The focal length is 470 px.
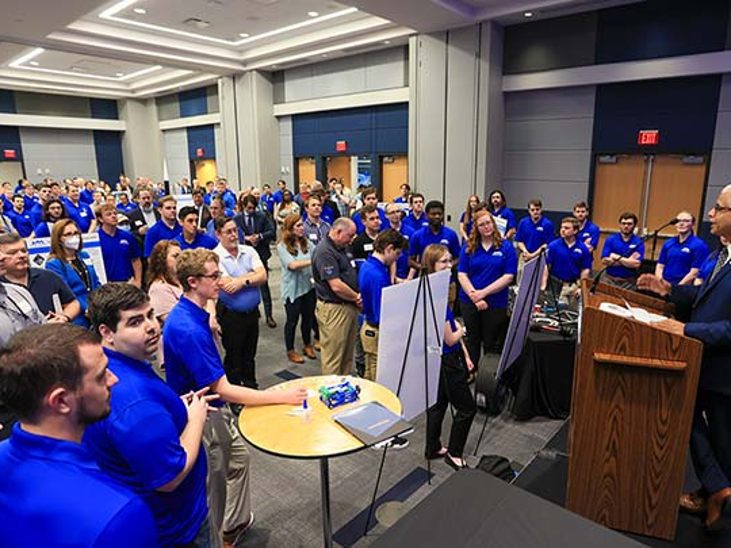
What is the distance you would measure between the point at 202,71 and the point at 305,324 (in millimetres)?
10079

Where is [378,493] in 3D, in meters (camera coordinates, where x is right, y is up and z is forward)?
(0.09, -1.40, 2.98)

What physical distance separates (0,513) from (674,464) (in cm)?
234

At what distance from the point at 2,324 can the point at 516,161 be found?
8.25 m

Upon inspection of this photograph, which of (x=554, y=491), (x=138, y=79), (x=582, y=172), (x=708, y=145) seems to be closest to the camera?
(x=554, y=491)

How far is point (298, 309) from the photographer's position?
4945 millimetres

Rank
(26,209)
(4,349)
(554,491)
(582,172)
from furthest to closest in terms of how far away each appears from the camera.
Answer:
(26,209) → (582,172) → (554,491) → (4,349)

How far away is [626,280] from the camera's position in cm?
505

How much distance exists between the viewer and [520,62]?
27.0 ft

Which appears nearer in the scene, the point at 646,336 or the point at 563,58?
the point at 646,336

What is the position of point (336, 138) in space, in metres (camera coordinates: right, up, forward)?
(-0.71, 3.45, 11.97)

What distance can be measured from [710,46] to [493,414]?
21.1 feet

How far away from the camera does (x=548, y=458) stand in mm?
2795

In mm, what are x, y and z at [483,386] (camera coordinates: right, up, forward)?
(998, -939, 3836)

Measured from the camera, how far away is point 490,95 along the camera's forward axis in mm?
8318

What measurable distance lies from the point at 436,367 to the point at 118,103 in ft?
63.7

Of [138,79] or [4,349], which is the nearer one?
[4,349]

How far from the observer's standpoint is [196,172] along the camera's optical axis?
1699 cm

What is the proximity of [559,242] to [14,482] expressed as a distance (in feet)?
16.6

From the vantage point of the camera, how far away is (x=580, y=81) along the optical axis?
299 inches

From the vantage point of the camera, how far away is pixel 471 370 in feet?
11.2

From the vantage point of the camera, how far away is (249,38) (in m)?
11.2

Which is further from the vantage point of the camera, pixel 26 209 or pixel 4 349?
pixel 26 209
